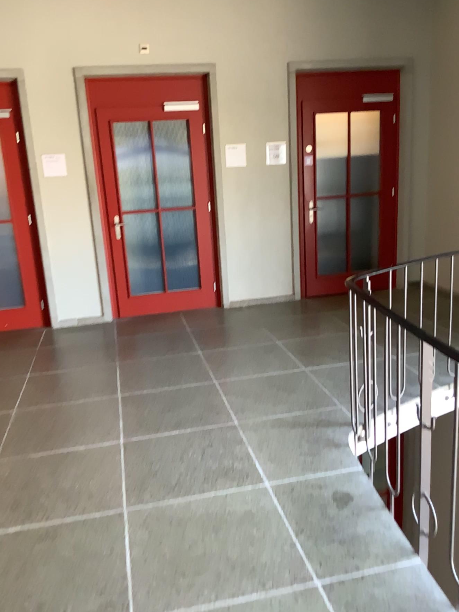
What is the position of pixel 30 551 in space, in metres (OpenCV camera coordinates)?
(-0.83, 1.03, 2.33)

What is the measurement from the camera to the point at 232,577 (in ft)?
7.00

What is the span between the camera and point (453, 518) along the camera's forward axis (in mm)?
1928

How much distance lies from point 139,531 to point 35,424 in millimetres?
1355

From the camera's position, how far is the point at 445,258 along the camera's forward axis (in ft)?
11.2

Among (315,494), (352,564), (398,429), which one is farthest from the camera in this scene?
(315,494)

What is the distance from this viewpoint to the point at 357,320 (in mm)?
2838

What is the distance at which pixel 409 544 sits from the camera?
2253 millimetres

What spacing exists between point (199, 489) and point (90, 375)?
1810 mm

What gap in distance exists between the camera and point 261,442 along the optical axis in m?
3.11

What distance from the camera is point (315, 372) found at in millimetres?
4041

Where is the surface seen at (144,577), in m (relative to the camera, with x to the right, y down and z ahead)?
(-0.33, 1.04, 2.15)

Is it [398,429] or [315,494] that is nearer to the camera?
[398,429]

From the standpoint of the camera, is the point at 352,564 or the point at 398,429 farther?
the point at 398,429

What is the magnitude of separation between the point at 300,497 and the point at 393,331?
91 centimetres

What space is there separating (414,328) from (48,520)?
183cm

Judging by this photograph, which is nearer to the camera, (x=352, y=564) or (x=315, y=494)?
(x=352, y=564)

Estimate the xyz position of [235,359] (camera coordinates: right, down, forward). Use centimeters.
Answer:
(5, 42, 436)

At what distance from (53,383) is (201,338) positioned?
133cm

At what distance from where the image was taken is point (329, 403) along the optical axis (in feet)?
11.6

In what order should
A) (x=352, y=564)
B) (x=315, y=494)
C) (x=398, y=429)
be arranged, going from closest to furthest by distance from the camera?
(x=352, y=564) < (x=398, y=429) < (x=315, y=494)

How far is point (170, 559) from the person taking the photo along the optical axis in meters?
2.24

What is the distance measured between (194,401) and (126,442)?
2.07 ft
